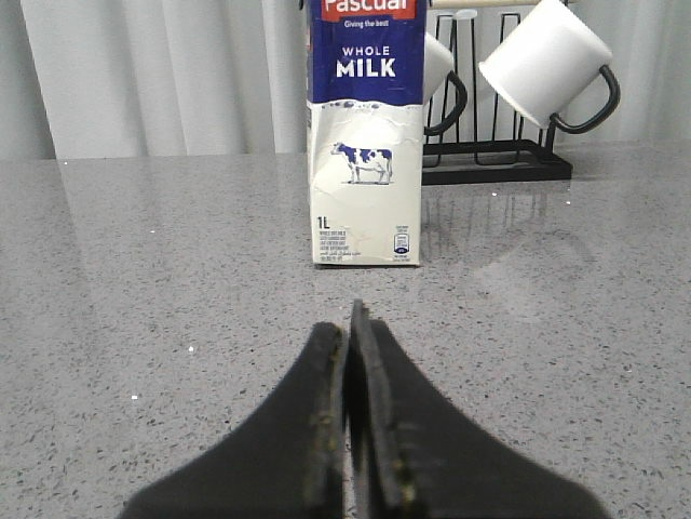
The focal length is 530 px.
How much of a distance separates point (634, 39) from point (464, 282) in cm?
49.3

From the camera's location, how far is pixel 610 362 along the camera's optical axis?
0.264 m

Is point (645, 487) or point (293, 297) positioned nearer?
point (645, 487)

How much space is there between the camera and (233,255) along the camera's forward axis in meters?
0.402

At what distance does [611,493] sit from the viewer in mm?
193

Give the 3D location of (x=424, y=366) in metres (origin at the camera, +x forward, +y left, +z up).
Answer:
(0.266, -0.039, -0.064)

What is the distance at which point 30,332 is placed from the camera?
310 mm

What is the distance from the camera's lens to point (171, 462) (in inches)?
8.43

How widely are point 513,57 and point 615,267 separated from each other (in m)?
0.232

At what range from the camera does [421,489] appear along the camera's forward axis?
55 mm

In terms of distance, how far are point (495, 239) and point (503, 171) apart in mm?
161

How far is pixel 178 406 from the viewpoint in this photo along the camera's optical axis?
24.5cm

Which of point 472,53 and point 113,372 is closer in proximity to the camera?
point 113,372

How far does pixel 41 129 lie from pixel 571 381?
0.721 m

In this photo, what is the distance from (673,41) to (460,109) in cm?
33.5

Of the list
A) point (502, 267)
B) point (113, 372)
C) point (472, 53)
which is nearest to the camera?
point (113, 372)

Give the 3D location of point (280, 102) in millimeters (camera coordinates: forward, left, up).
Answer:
(683, 85, 174)

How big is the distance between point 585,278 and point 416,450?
0.320 meters

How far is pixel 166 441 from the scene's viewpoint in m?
0.224

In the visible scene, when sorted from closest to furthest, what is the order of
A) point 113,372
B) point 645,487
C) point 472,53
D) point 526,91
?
point 645,487
point 113,372
point 526,91
point 472,53

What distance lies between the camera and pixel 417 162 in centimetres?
33.6

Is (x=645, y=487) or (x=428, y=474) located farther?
(x=645, y=487)

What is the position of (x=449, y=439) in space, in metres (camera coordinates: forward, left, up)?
(0.068, -0.013, -0.025)
